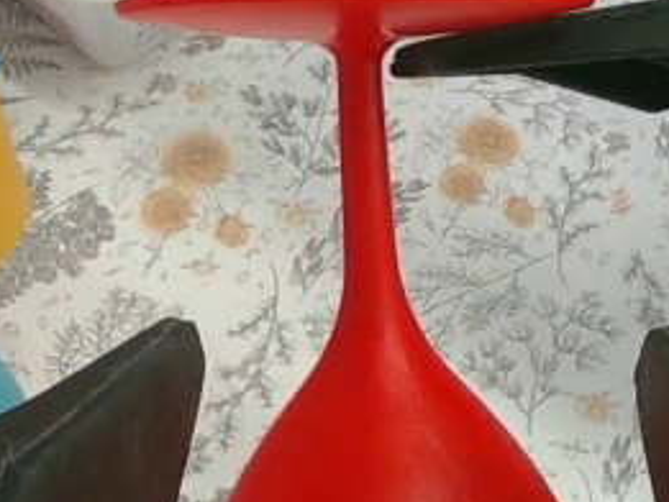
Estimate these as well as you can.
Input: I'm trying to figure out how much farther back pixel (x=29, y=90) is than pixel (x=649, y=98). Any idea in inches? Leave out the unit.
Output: 16.5
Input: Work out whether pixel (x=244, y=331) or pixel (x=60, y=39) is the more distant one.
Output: pixel (x=60, y=39)
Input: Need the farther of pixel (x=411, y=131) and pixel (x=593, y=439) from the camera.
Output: pixel (x=411, y=131)
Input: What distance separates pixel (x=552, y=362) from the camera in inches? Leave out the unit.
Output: 21.5
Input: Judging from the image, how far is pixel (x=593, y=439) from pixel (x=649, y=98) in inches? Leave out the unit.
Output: 14.1
